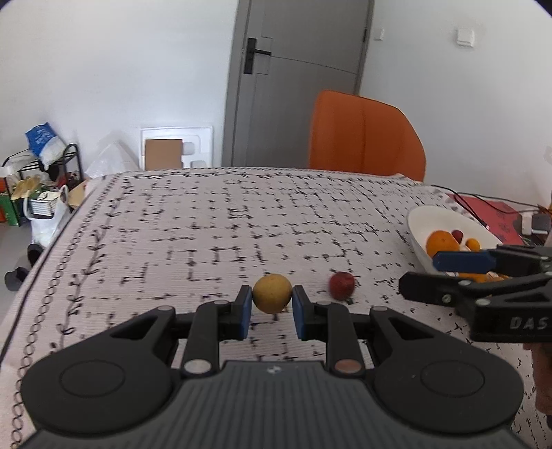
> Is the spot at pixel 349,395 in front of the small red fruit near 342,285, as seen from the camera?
yes
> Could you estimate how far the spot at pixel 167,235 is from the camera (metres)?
0.259
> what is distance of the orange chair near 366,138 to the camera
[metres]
0.769
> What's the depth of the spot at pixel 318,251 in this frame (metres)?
0.266
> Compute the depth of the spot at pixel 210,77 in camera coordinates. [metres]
1.310
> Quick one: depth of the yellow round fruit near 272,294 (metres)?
0.144
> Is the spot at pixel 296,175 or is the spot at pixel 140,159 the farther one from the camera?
spot at pixel 140,159
